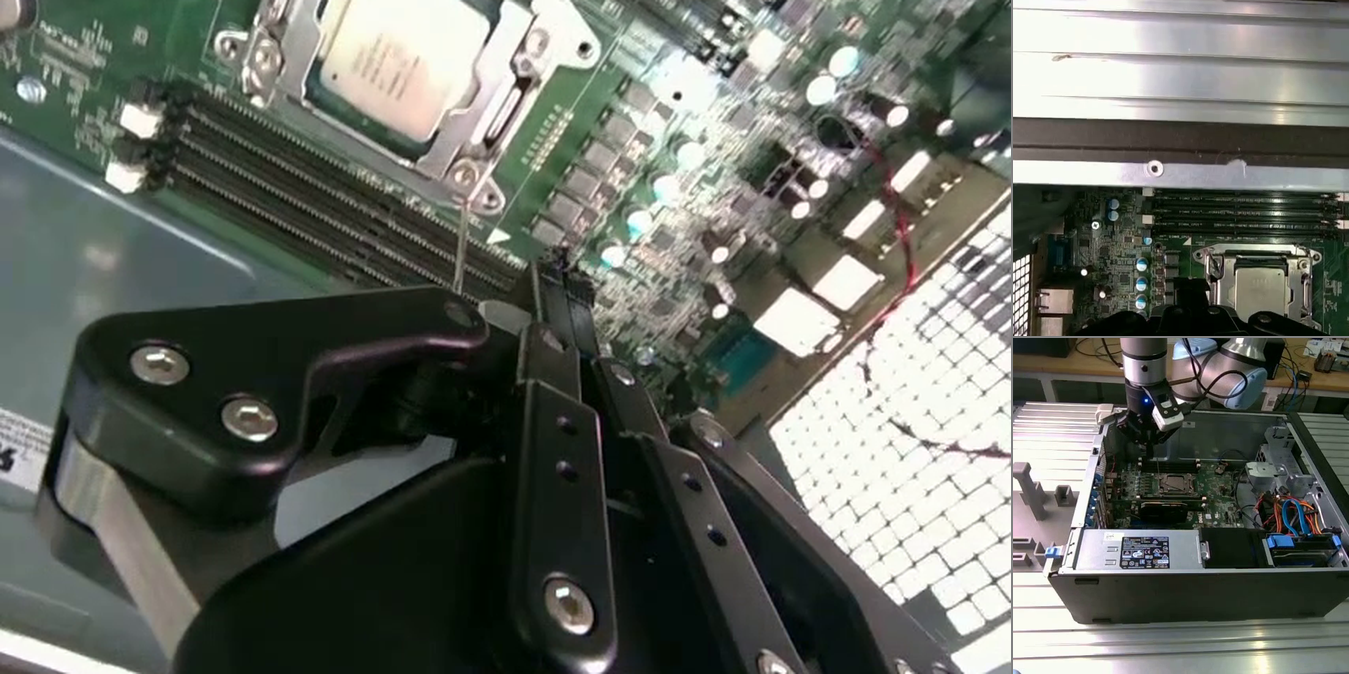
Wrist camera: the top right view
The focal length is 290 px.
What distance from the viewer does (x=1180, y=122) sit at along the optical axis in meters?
0.08

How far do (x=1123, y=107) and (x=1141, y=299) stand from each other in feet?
0.55

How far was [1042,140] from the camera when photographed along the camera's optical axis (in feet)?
0.25

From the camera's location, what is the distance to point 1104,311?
21.9cm

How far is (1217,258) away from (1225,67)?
16.7cm

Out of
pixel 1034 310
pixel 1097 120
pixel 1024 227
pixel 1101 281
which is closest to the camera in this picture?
pixel 1097 120

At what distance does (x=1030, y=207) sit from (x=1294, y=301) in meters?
0.20

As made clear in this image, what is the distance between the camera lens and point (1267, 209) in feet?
0.75

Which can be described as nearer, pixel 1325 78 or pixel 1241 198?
pixel 1241 198

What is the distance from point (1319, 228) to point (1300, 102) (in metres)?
0.12

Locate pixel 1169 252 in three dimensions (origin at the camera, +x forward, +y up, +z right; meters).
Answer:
(0.224, -0.067, -0.009)

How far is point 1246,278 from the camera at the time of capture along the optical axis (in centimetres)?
22.0

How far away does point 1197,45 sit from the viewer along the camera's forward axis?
260 mm

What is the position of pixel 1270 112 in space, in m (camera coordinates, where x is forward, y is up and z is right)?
(0.272, 0.052, 0.084)

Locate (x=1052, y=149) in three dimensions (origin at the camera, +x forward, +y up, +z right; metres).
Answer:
(0.078, 0.005, -0.036)

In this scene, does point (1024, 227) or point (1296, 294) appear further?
point (1296, 294)

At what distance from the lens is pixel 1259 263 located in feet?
0.74

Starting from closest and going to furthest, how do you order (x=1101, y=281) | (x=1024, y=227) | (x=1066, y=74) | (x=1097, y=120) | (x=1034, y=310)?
(x=1097, y=120), (x=1024, y=227), (x=1034, y=310), (x=1101, y=281), (x=1066, y=74)

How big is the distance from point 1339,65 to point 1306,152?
0.770 ft

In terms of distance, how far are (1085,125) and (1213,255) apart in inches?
6.80

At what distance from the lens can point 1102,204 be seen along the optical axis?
224 mm

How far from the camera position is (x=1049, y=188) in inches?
5.53

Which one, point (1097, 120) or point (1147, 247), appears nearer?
point (1097, 120)
